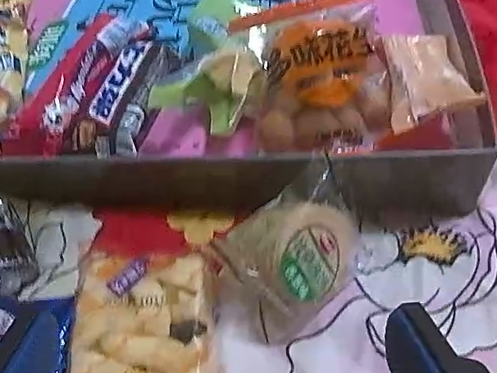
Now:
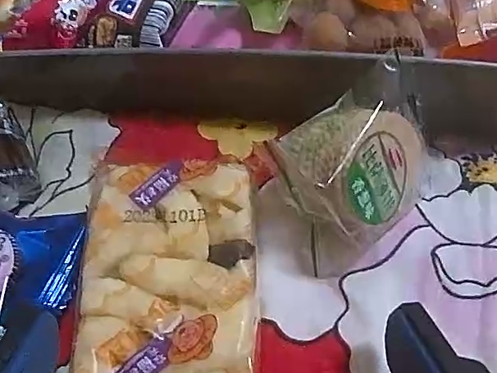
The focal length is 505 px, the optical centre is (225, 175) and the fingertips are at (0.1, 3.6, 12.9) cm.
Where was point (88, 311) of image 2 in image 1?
out of view
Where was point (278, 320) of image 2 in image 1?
out of view
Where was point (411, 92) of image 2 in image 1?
[342, 184]
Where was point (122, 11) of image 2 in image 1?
[100, 116]
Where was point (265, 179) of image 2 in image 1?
[218, 267]
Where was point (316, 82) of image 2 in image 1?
[265, 176]
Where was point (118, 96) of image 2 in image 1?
[100, 191]
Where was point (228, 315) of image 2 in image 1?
out of view
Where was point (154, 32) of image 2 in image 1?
[127, 135]
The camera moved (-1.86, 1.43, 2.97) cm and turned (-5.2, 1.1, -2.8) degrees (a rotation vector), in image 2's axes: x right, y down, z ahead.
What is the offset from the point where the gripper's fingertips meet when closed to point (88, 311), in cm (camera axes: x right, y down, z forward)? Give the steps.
Match in image 1: out of view, so can't triangulate
Depth ~ 12.2 cm
Right of the camera ~ -3.5 cm
Down from the camera ~ 3.5 cm
Offset = (right, down, depth) - fingertips = (-3.5, 3.5, 12.2) - (0.1, 3.6, 12.9) = (-3.6, -0.1, -0.7) cm
Would closing now pinch that exact spot? maybe
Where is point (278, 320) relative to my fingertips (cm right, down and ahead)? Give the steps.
Match in image 1: out of view, so can't triangulate
Depth ~ 14.0 cm
Right of the camera = (x - centre x) * depth / focal length = (278 - 225) * 14.0 / 505 = 1.5 cm
Down from the camera = (y - centre y) * depth / focal length = (320 - 175) * 14.0 / 505 = 4.0 cm
Offset = (right, down, depth) - fingertips = (1.5, 4.0, 14.0) - (0.1, 3.6, 12.9) = (1.4, 0.4, 1.1) cm
Would closing now pinch that exact spot? maybe
